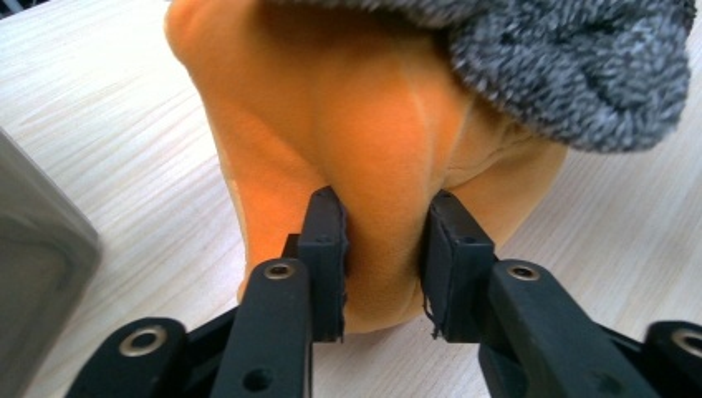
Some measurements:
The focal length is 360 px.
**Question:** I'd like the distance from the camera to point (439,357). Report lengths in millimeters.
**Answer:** about 142 mm

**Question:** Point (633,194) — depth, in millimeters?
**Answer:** about 180 mm

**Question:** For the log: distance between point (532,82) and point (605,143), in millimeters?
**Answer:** about 25 mm

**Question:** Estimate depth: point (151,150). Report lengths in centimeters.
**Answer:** about 21.5 cm

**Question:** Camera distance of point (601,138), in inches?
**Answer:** about 3.5 in

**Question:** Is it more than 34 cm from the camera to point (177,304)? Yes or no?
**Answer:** no

